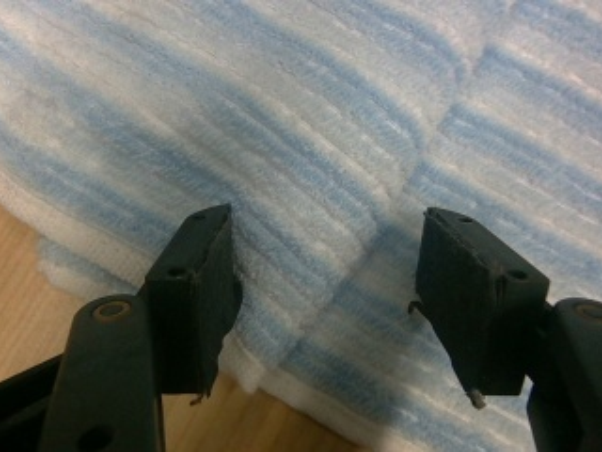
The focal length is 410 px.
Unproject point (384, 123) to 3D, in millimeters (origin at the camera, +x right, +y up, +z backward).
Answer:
(24, 29, -117)

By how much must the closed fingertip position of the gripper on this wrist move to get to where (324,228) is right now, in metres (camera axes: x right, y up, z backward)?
(0.000, 0.007, -0.002)

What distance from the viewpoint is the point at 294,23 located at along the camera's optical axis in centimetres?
11.8

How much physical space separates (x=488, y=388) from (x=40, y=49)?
144mm

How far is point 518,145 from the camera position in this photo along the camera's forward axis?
119 millimetres

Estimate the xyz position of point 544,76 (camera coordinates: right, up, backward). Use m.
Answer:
(0.071, 0.043, -0.120)

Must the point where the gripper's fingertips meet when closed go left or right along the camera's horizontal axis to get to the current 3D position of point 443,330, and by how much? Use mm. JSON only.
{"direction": "right", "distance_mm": 23}

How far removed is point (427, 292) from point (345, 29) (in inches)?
3.09

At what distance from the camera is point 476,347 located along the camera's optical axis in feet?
0.243

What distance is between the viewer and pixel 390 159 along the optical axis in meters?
0.117

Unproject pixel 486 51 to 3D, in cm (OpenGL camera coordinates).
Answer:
(5.4, 5.1, -12.0)

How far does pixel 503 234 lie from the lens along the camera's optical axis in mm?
119

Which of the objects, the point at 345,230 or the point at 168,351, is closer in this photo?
the point at 168,351

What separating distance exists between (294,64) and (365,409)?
10.1 centimetres

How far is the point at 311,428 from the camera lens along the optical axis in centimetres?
11.5

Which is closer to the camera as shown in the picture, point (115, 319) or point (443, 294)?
point (115, 319)

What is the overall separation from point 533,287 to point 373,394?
63 millimetres

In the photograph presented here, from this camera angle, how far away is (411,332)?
0.381 feet

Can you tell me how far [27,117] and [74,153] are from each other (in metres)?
0.018

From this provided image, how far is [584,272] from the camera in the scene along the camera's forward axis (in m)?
0.115

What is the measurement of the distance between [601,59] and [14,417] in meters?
0.162

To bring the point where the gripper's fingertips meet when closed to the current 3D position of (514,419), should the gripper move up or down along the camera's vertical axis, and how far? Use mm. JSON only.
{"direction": "down", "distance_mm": 40}

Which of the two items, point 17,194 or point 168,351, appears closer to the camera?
point 168,351

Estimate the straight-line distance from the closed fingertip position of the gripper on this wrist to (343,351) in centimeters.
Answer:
2.9

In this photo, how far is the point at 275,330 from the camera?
0.372ft

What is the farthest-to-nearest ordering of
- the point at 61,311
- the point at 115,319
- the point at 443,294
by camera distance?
the point at 61,311 → the point at 443,294 → the point at 115,319

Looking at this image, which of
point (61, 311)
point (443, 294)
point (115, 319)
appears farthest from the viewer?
point (61, 311)
